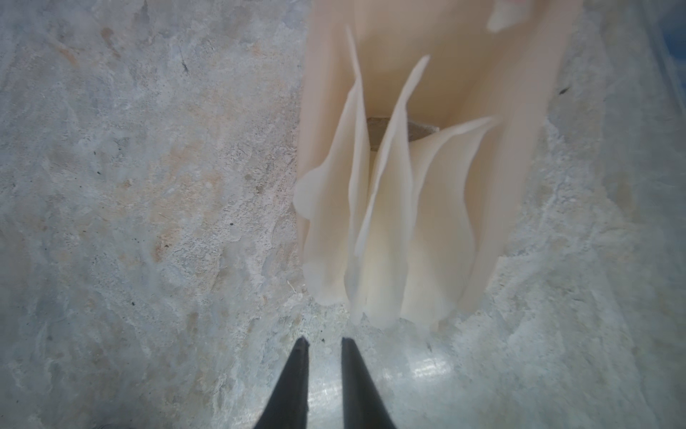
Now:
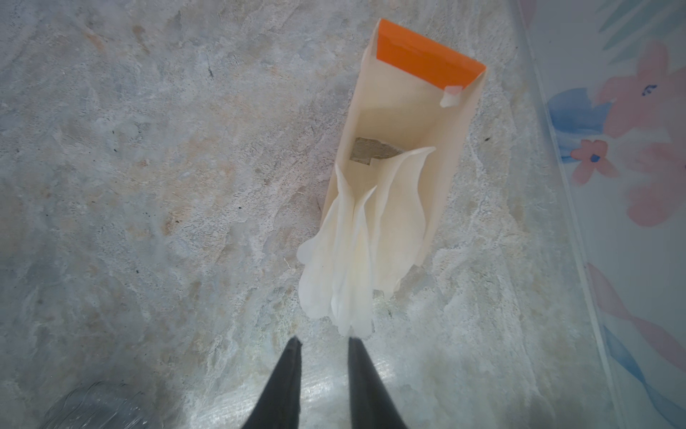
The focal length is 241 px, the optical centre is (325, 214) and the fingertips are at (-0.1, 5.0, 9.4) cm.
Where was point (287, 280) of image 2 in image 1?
[293, 308]
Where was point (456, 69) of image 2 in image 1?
out of view
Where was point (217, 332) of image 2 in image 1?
[220, 370]
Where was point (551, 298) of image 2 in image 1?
[684, 321]
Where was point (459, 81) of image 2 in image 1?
out of view
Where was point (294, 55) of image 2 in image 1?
[278, 25]
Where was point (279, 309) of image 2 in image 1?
[287, 343]
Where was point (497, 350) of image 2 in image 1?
[597, 398]
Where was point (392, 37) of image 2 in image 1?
out of view
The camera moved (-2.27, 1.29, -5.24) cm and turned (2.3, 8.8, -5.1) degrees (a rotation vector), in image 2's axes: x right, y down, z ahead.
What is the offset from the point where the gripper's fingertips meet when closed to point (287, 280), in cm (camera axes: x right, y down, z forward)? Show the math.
In image 1: (293, 308)
Lens distortion: small
With the camera's turn undone = (293, 308) rotated by (-2.3, -8.8, 5.1) degrees = (244, 318)
Shift in x = 244 − 287 = -43 px
Pixels from centre = 244 − 325 = -81 px
Depth = (focal length × move right − pixels from centre × move ahead) ÷ shift = (241 × (-2.27) − (-81) × (-5.24)) ÷ (-43) = (-547.07 − 424.44) ÷ (-43) = -971.51 ÷ (-43) = 22.6 cm
Right of the camera ≈ -3.5 cm
Down from the camera ≈ 5.8 cm
From the fingertips = (right, down, depth) − fingertips = (-3.5, 5.8, 22.6) − (-0.1, 5.0, 9.4) = (-3.4, 0.8, 13.2) cm
Between the fingers? no
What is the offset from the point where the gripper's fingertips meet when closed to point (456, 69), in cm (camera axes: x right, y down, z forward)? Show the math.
In image 1: out of view, so can't triangulate
Depth by eye ≈ 11.0 cm
Right of the camera ≈ 6.0 cm
Down from the camera ≈ -6.2 cm
From the fingertips = (right, down, depth) − fingertips = (6.0, -6.2, 11.0) − (-0.1, 5.0, 9.4) = (6.1, -11.2, 1.6) cm
Between the fingers? no
